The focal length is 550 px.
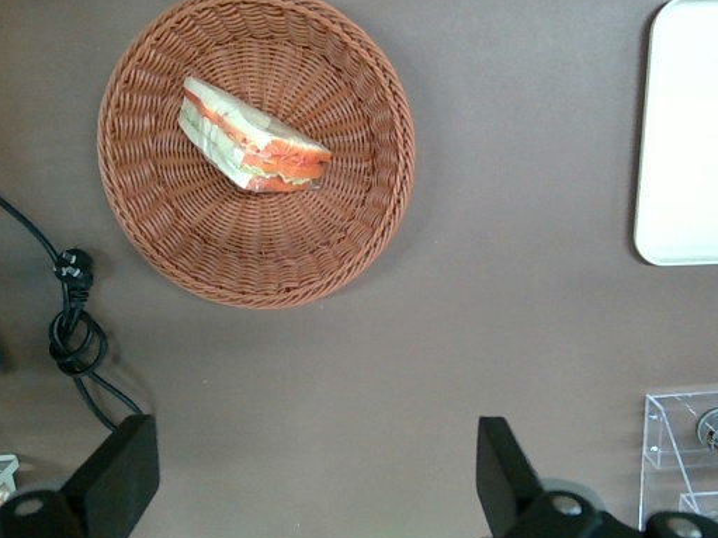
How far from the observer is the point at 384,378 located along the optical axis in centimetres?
61.1

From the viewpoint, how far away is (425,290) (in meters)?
0.584

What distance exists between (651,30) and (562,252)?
230 millimetres

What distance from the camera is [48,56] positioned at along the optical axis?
20.67 inches

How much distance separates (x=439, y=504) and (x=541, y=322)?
252 mm

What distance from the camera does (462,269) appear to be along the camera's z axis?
1.896 feet

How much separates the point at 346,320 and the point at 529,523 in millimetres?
494

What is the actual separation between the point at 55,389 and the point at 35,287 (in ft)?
0.396

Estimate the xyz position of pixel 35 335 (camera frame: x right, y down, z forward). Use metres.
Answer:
(-0.355, 0.072, 0.600)

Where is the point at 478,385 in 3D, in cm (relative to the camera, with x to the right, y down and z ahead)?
(13.3, 13.0, 61.3)

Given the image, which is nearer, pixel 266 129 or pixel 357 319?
pixel 266 129

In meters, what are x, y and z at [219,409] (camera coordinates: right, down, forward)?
(-0.158, 0.159, 0.623)

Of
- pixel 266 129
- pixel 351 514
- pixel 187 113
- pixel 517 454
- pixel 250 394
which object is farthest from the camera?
pixel 351 514

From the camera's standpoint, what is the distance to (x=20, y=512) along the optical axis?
104mm

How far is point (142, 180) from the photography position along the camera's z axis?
1.729ft

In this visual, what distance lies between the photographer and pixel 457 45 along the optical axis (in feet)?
1.704

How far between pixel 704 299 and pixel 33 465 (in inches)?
30.77

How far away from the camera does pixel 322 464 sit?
640 mm

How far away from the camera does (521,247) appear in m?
0.571

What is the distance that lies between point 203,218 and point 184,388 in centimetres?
19.9

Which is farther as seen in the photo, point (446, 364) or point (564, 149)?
point (446, 364)

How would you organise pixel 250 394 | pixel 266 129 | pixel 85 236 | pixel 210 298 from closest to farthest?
1. pixel 266 129
2. pixel 210 298
3. pixel 85 236
4. pixel 250 394
